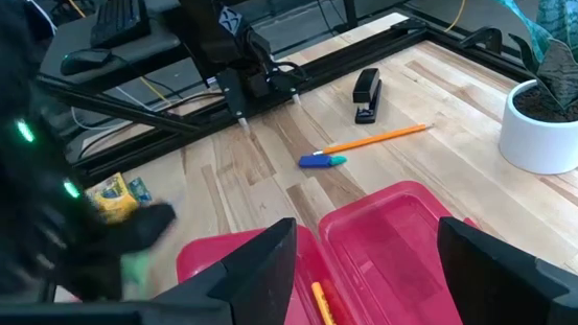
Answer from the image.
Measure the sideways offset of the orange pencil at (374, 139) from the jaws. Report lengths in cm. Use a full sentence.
Taken left-right from the claw, the orange pencil at (374, 139) is located 3.9 centimeters to the right.

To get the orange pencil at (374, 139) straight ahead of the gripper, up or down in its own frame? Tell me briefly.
You'd move down.

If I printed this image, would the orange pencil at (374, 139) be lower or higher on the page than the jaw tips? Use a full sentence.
The orange pencil at (374, 139) is higher in the image.

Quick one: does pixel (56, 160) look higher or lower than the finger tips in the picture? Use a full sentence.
In the picture, pixel (56, 160) appears higher than the finger tips.

